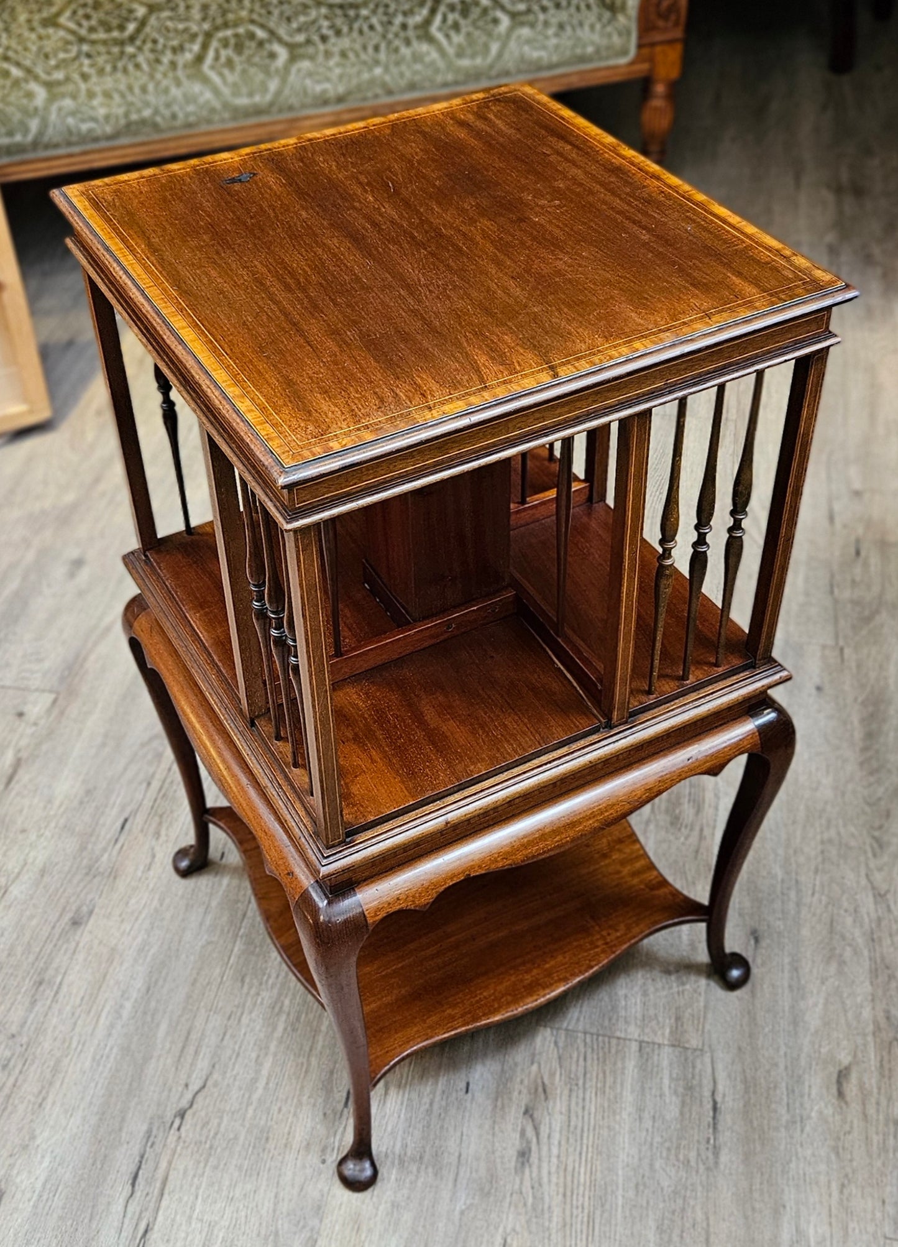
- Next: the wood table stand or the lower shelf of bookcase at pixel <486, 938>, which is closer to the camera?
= wood table stand
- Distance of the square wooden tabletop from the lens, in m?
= 1.62
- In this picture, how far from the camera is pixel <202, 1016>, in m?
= 2.11
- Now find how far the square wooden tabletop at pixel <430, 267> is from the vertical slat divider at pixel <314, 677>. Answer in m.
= 0.34
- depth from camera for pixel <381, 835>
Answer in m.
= 1.66
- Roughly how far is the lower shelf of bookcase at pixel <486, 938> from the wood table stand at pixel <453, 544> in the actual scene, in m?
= 0.48
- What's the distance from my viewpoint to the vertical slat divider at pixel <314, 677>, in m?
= 1.54
